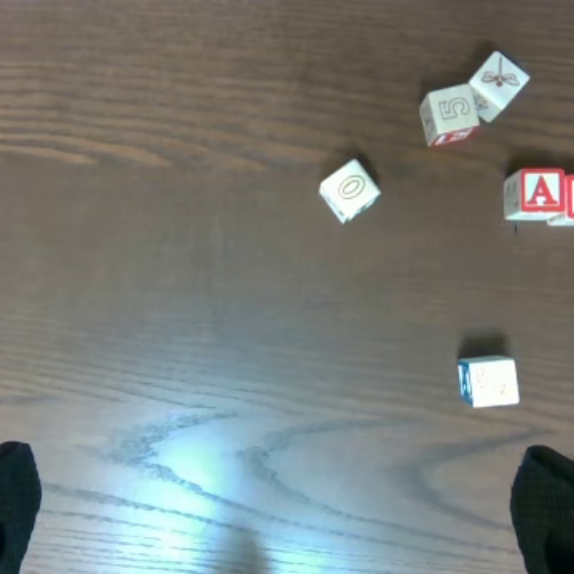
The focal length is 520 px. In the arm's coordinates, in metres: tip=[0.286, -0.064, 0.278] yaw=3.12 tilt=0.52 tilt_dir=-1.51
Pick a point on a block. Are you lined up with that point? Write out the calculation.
Block: at (349, 192)
Spot straight below the gripper: (284, 356)
Error right in the picture ≈ 0.044 m
Error up in the picture ≈ 0.115 m
Picture right, in the arm's axes = (cos(yaw), sin(yaw)) = (cos(3.12), sin(3.12)) = (-1.000, 0.022)
Picture up, in the arm's axes = (-sin(yaw), cos(yaw)) = (-0.022, -1.000)
Move = error right × picture right + error up × picture up = 0.044 × (-1.000, 0.022) + 0.115 × (-0.022, -1.000) = (-0.047, -0.114) m
Goal = tip + move = (0.286, -0.064) + (-0.047, -0.114) = (0.239, -0.178) m
Distance to move = √((-0.047)² + (-0.114)²) = 0.123 m
Lined up (within 0.02 m)? 0.123 ≥ 0.02, so no
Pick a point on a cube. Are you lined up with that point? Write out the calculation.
Cube: at (487, 377)
Spot straight below the gripper: (284, 356)
Error right in the picture ≈ 0.136 m
Error up in the picture ≈ -0.009 m
Picture right, in the arm's axes = (cos(yaw), sin(yaw)) = (cos(3.12), sin(3.12)) = (-1.000, 0.022)
Picture up, in the arm's axes = (-sin(yaw), cos(yaw)) = (-0.022, -1.000)
Move = error right × picture right + error up × picture up = 0.136 × (-1.000, 0.022) + (-0.009) × (-0.022, -1.000) = (-0.136, 0.012) m
Goal = tip + move = (0.286, -0.064) + (-0.136, 0.012) = (0.150, -0.052) m
Distance to move = √((-0.136)² + 0.012²) = 0.137 m
Lined up (within 0.02 m)? 0.137 ≥ 0.02, so no
